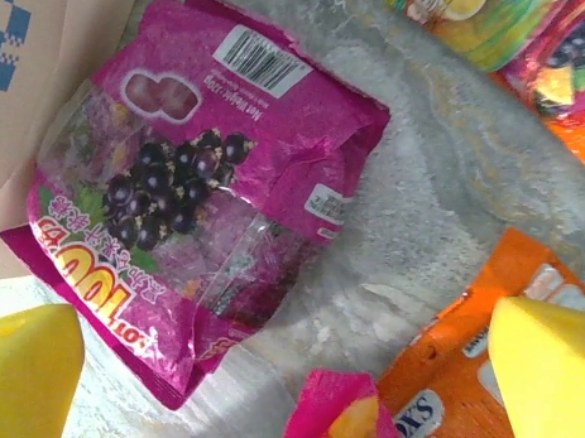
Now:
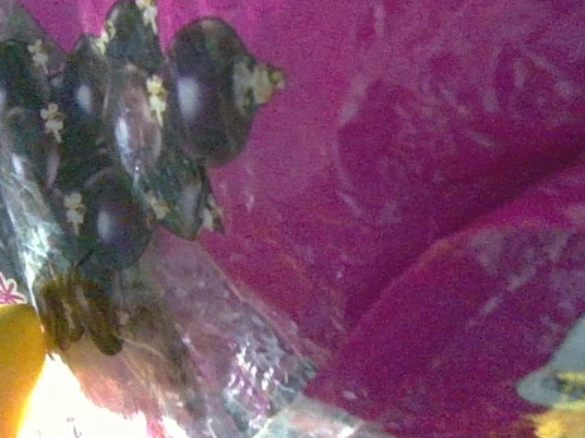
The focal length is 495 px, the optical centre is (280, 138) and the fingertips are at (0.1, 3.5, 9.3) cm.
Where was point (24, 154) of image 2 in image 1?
[158, 179]
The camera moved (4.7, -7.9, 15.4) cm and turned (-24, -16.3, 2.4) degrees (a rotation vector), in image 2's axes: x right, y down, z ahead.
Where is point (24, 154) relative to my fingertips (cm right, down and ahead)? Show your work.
In image 1: (158, 179)
Lens distortion: small
With the camera's turn undone = (158, 179) rotated by (24, 16.3, -2.4) degrees = (298, -32)
Parallax in x = 298 - 24 = 274 px
Pixels from centre = 298 - 280 = 18 px
Depth = (focal length × move right - pixels from centre × move ahead) / parallax = (495 × 4.7 - 18 × 15.4) / 274 = (2326.5 - 277.2) / 274 = 2049.3 / 274 = 7.5 cm
Right of the camera = (x - centre x) × depth / focal length = (24 - 280) × 7.5 / 495 = -3.9 cm
Down from the camera = (y - centre y) × depth / focal length = (154 - 138) × 7.5 / 495 = 0.2 cm
Offset = (right, down, depth) - fingertips = (-3.9, 0.2, 7.5) - (0.1, 3.5, 9.3) = (-4.0, -3.3, -1.8) cm
If I closed now, would that point be between the fingertips? no
